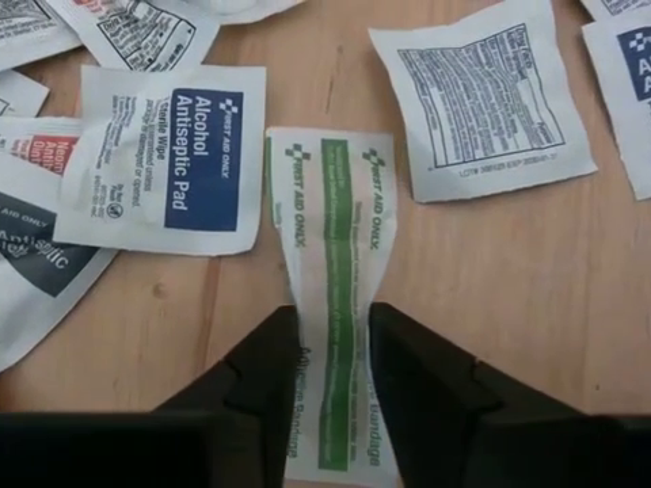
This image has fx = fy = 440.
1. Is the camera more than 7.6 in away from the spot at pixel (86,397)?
No.
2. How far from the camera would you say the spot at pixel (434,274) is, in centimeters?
Close to 9.7 cm.
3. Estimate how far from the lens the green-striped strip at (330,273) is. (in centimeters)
About 9.6 cm from the camera.
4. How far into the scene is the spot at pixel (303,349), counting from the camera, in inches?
Somewhere near 3.7 in.
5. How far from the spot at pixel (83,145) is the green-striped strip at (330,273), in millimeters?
~61 mm
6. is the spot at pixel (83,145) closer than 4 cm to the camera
No.
